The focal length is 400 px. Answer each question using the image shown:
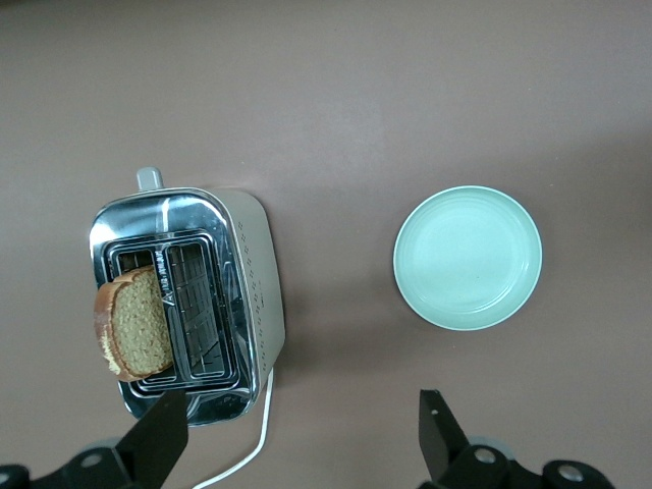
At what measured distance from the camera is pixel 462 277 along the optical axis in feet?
1.819

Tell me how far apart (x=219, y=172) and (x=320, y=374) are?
329 millimetres

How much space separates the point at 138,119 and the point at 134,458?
0.548m

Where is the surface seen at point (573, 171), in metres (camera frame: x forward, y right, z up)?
(0.532, 0.331, 0.105)

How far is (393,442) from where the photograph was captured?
0.598 m

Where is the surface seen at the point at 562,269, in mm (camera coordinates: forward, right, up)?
(550, 328, -29)

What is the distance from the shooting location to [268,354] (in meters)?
0.460

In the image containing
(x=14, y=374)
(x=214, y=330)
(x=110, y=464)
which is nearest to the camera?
(x=110, y=464)

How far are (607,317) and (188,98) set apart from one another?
66.6 centimetres

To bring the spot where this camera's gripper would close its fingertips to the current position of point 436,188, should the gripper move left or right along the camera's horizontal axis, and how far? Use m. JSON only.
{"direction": "right", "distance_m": 0.158}

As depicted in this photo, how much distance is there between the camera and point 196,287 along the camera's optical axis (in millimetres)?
422

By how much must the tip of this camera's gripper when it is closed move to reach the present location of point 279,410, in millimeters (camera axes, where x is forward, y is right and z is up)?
(436, -66, -184)

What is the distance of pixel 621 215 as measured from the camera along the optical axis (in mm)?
536

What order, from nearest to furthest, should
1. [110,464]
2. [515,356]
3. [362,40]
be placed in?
[110,464], [362,40], [515,356]

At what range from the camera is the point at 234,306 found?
0.398m

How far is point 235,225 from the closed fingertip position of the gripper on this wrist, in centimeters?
26.8

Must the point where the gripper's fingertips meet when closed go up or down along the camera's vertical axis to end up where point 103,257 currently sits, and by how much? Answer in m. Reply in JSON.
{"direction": "up", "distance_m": 0.054}

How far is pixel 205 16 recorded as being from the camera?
0.531m

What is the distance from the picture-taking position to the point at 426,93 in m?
0.529

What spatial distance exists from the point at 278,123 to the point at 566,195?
408 mm

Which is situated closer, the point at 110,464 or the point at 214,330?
the point at 110,464

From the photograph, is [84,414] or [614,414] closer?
[614,414]

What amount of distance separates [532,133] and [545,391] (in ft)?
1.214

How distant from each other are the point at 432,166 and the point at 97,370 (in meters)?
0.590

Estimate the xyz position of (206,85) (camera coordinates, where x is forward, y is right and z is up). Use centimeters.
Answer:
(54.3, -17.0, 22.7)

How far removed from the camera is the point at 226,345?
0.403m

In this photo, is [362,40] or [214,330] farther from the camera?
[362,40]
